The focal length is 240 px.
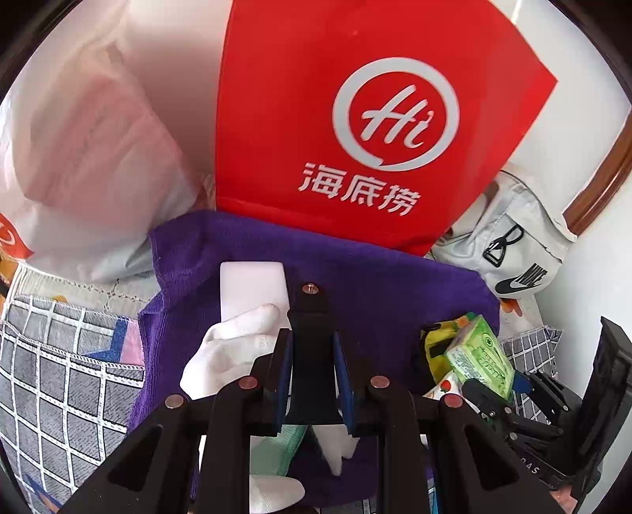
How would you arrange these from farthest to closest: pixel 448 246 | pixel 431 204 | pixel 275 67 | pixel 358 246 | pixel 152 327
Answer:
pixel 448 246, pixel 358 246, pixel 431 204, pixel 152 327, pixel 275 67

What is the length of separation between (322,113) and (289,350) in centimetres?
13.3

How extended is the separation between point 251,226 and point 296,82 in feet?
0.394

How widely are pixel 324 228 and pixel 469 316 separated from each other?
0.178 meters

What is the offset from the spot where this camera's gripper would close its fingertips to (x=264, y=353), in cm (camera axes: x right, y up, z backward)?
(-2.8, -1.1, -0.4)

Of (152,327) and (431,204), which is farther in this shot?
(431,204)

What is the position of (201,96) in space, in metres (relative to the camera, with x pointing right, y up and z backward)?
(-0.106, 0.171, -0.168)

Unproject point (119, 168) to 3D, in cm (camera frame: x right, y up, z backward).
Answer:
(-11.5, 6.3, -10.0)

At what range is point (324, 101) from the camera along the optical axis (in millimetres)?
116

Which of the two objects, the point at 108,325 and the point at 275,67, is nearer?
the point at 275,67

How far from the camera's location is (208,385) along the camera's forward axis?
4.23 inches

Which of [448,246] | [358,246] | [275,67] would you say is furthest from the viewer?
[448,246]

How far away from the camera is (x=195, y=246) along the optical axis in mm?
168

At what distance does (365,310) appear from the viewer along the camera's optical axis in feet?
0.733

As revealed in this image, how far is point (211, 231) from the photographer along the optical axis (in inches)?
7.13

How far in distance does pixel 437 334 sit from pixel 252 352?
170 millimetres

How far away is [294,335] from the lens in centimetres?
11.4

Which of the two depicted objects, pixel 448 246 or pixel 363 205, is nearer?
pixel 363 205

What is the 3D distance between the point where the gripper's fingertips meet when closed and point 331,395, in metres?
0.035

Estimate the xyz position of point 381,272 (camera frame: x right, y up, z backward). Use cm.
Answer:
(6.9, 0.2, -23.7)

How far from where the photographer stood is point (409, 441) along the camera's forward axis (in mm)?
49

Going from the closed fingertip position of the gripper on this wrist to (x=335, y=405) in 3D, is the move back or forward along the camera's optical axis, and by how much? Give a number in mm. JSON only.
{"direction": "back", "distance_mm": 26}

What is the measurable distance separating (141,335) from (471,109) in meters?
0.272

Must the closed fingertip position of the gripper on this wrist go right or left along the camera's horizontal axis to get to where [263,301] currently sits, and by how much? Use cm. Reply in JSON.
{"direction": "left", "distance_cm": 3.4}

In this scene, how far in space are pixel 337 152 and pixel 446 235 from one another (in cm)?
19.1

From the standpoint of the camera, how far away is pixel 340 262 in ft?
0.734

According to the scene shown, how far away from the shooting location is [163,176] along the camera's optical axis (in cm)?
14.1
